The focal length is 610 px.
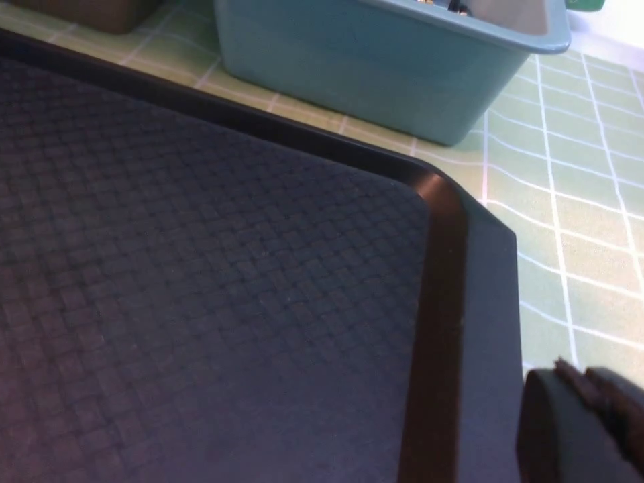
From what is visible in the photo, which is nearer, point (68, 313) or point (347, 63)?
point (68, 313)

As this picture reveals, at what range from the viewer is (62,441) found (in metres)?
0.211

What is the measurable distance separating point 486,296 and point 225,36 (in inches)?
9.26

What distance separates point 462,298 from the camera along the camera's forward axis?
26.1cm

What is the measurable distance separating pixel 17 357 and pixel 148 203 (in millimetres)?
100

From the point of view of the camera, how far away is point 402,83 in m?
0.371

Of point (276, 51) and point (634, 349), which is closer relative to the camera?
point (634, 349)

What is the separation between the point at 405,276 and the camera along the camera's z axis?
11.95 inches

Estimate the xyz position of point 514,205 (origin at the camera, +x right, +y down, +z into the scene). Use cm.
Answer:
(11.8, -2.2, 37.0)

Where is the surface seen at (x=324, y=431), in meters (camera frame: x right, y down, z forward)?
(0.001, 0.073, 0.232)

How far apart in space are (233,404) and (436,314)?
98 millimetres

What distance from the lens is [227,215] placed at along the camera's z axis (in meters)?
0.309

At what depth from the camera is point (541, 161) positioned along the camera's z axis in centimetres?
41.5

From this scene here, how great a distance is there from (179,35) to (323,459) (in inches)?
12.73

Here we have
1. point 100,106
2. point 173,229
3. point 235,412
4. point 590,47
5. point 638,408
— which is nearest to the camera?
point 638,408

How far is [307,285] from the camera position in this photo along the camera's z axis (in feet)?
0.936

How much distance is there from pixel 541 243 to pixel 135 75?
0.836ft

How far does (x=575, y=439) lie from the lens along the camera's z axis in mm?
85

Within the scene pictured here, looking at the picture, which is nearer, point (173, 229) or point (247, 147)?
point (173, 229)

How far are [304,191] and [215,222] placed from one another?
56mm

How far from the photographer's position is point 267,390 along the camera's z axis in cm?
24.1

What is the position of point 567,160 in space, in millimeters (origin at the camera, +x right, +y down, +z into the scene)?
(173, -57, 424)

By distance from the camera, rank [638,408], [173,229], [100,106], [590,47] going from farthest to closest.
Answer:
1. [590,47]
2. [100,106]
3. [173,229]
4. [638,408]
